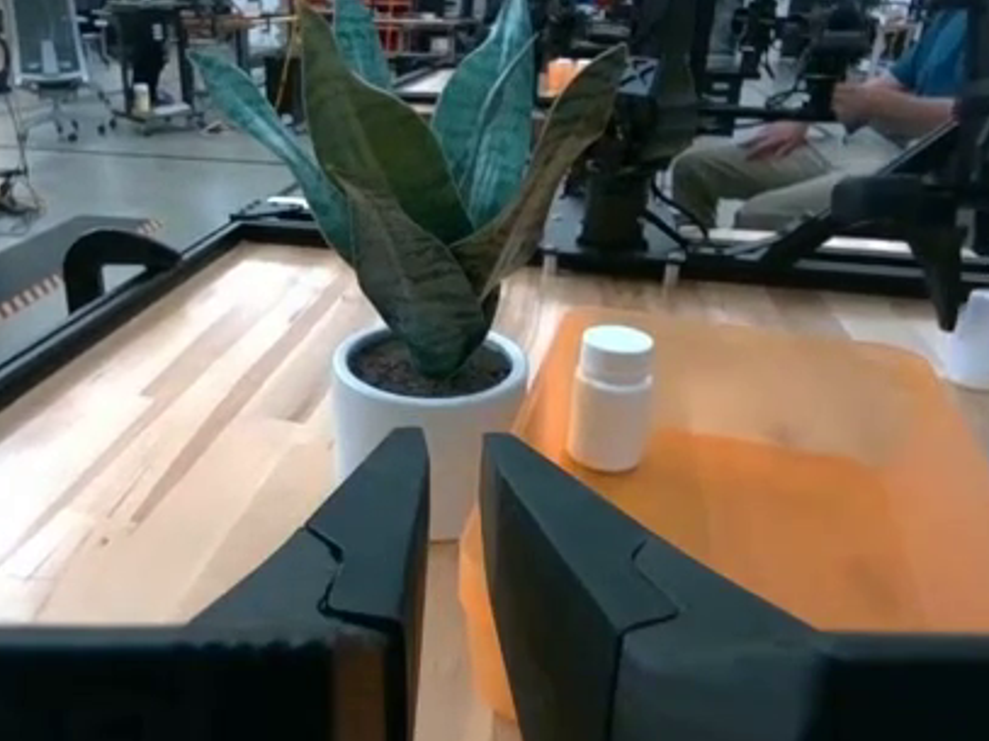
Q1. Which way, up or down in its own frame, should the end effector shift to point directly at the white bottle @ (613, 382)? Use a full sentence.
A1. In the gripper's own frame, pointing straight at the white bottle @ (613, 382) requires the gripper to move down.

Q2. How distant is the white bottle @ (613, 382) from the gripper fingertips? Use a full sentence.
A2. From the end effector fingertips to the white bottle @ (613, 382) it is 0.310 metres.

